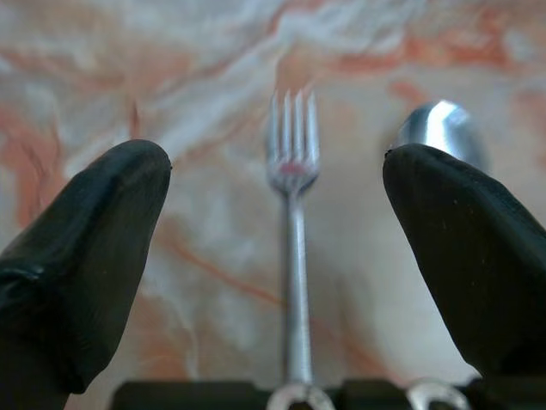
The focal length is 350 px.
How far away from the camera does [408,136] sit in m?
0.156

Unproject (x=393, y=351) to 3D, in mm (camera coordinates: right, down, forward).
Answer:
(42, 51, 122)

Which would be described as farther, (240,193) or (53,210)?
(240,193)

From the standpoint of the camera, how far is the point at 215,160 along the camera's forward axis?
168mm

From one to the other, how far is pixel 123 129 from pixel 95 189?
129 mm

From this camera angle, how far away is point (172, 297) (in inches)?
5.15

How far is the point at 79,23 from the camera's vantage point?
0.216 meters

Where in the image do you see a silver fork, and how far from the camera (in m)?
(296, 162), 0.165 m

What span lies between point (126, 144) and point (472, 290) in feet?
0.274

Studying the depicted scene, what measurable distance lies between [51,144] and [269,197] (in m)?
0.116

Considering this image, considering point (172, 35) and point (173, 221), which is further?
point (172, 35)

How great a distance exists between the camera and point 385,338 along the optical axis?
0.124 meters

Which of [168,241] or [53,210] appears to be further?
[168,241]

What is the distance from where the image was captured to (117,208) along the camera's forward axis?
6.7 cm

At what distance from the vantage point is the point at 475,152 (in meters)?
0.158

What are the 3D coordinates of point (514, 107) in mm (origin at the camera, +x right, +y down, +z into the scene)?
(131, -53, 187)

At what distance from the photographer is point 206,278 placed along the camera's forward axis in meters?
0.136

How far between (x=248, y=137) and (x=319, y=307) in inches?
3.56
